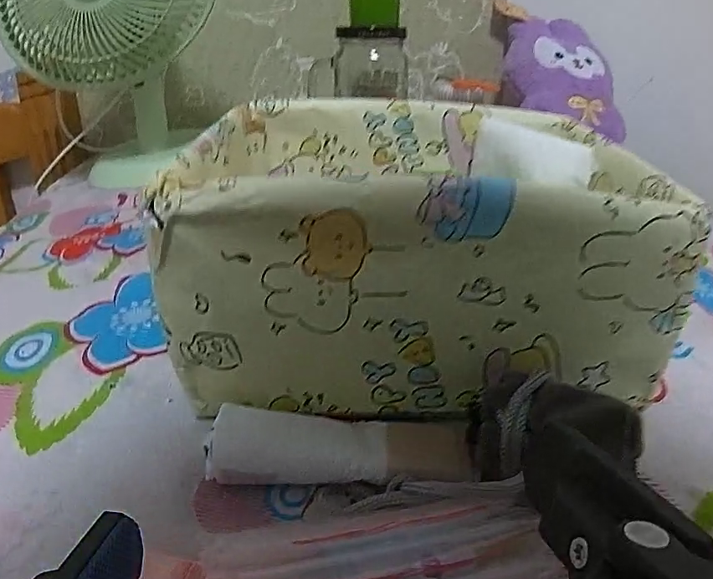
* **point <468, 82> z-depth:** 541 millimeters
* **point <215, 355> depth (from camera):** 175 millimeters
* **depth diff point <244, 169> - point <193, 274>:** 99 millimeters
* **greater camera distance (point <294, 423>, point <408, 228>):** point <294, 423>
* **distance from point <80, 253> to point <244, 169>:** 174 millimeters
* **point <80, 253> camera range:** 344 millimeters
* **Euclidean point <468, 82>–point <215, 355>:** 481 millimeters
